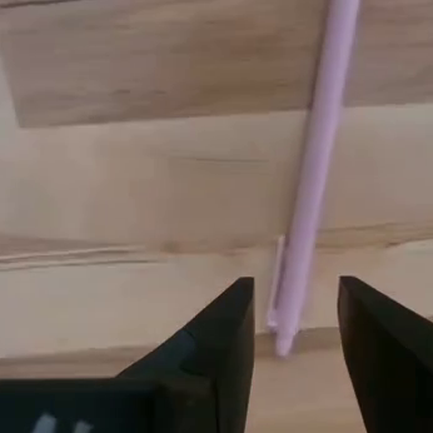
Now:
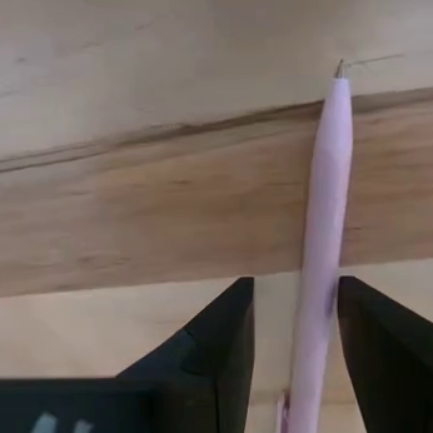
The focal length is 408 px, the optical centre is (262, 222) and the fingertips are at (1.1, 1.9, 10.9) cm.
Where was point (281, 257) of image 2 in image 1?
[293, 95]
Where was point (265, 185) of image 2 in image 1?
[283, 30]
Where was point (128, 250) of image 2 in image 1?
[158, 85]
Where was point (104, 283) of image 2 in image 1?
[133, 116]
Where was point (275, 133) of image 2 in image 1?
out of view
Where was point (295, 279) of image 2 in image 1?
[302, 117]
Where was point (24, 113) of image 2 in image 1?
out of view
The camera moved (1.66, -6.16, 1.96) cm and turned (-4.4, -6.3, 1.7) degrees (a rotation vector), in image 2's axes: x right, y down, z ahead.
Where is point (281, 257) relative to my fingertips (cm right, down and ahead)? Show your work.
In image 1: (293, 95)
Lens distortion: small
Without the rotation = (293, 95) rotated by (4.4, 6.3, -1.7) degrees = (336, 56)
Parallax in y = 56 - 257 = -201 px
Pixels from centre = 56 - 222 = -166 px
Depth = (focal length * move down - pixels from centre * move ahead) / parallax = (408 * (-6.16) - (-166) * 1.96) / (-201) = (-2513.28 - (-325.36)) / (-201) = -2187.92 / (-201) = 10.9 cm
Right of the camera = (x - centre x) * depth / focal length = (281 - 262) * 10.9 / 408 = 0.5 cm
Down from the camera = (y - centre y) * depth / focal length = (257 - 222) * 10.9 / 408 = 0.9 cm
From the fingertips = (right, down, depth) - fingertips = (0.5, 0.9, 10.9) - (1.1, 1.9, 10.9) = (-0.6, -1.0, 0.0) cm
Between the fingers? yes
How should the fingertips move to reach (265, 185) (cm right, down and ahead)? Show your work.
In image 1: (283, 30)
Lens distortion: small
Without the rotation = (283, 30) rotated by (4.4, 6.3, -1.7) degrees = (324, -14)
Parallax in y = -14 - 185 = -199 px
Pixels from centre = -14 - 222 = -236 px
Depth = (focal length * move down - pixels from centre * move ahead) / parallax = (408 * (-6.16) - (-236) * 1.96) / (-199) = (-2513.28 - (-462.56)) / (-199) = -2050.72 / (-199) = 10.3 cm
Right of the camera = (x - centre x) * depth / focal length = (265 - 262) * 10.3 / 408 = 0.1 cm
Down from the camera = (y - centre y) * depth / focal length = (185 - 222) * 10.3 / 408 = -0.9 cm
From the fingertips = (right, down, depth) - fingertips = (0.1, -0.9, 10.3) - (1.1, 1.9, 10.9) = (-1.0, -2.8, -0.6) cm
Between the fingers? no
